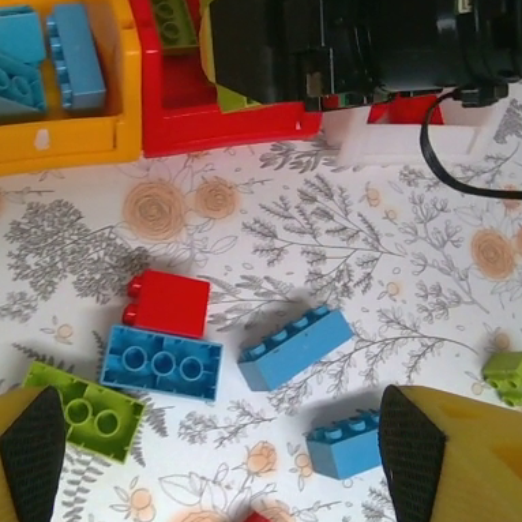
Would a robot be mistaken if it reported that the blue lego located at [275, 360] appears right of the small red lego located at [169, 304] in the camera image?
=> No.
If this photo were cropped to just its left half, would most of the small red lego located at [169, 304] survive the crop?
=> Yes.
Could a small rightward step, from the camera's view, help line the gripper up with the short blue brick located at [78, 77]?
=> No.
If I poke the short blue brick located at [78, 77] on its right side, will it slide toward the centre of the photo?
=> No.
